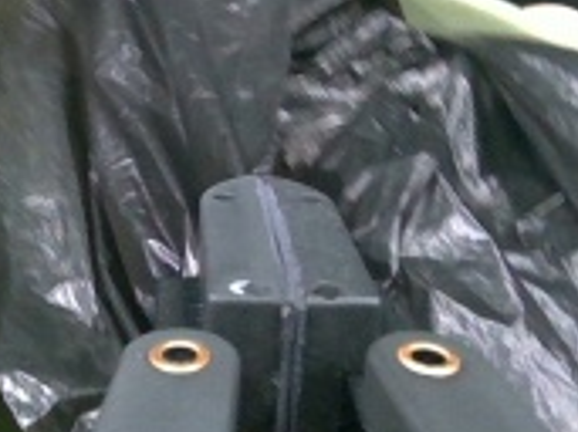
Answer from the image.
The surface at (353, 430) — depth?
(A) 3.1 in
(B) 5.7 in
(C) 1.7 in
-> A
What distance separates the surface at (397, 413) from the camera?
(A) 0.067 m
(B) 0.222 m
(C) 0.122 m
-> A
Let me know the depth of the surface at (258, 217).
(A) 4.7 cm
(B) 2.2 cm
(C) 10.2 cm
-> C
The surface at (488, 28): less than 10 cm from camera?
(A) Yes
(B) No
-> B
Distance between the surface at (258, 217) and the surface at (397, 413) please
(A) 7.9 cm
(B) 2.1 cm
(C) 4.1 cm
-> C
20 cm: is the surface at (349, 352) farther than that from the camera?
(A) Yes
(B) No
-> B
